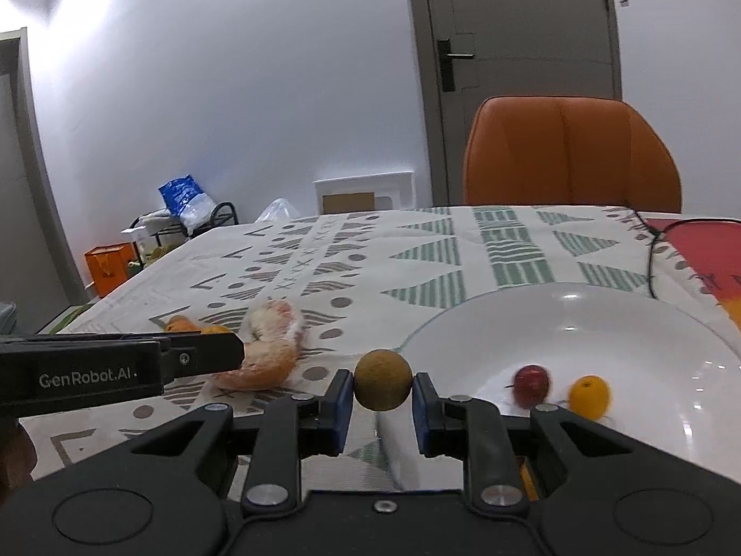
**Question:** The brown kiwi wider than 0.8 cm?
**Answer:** Yes.

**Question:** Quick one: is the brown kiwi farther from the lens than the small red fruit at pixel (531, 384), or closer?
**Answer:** Closer.

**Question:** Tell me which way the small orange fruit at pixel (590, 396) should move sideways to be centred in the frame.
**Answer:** Left.

